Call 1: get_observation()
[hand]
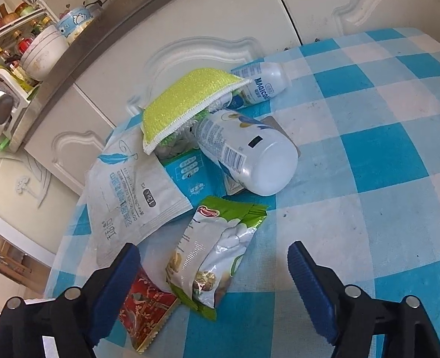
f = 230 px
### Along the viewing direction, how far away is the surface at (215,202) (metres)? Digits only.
0.160

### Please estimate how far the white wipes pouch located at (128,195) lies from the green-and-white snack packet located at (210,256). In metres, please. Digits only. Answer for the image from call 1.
0.108

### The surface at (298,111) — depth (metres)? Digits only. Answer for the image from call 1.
0.201

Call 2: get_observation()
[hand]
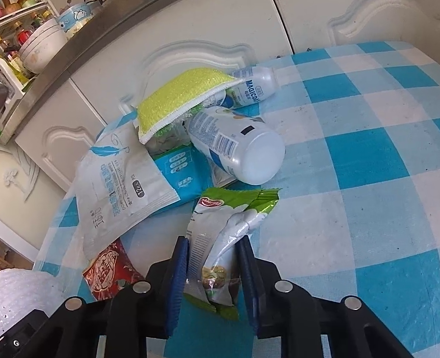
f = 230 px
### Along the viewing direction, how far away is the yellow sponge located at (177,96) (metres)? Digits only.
0.173

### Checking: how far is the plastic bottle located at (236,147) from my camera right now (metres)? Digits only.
0.131

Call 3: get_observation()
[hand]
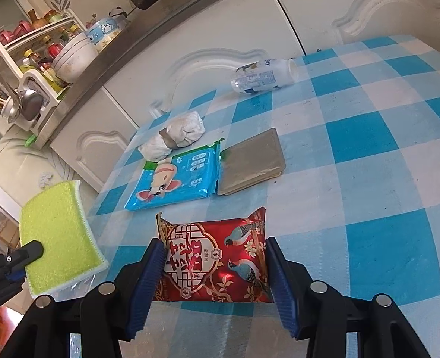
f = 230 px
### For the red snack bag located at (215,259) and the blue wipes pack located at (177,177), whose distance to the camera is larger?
blue wipes pack

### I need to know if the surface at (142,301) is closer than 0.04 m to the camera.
no

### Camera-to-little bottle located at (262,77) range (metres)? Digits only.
0.276

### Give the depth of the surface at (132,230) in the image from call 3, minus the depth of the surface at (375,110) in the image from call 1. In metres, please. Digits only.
0.084

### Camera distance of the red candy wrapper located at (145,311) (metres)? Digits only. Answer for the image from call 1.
0.129

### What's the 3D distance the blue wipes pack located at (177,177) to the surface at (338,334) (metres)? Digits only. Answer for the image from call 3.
0.211

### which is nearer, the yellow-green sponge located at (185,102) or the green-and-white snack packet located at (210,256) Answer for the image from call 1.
green-and-white snack packet

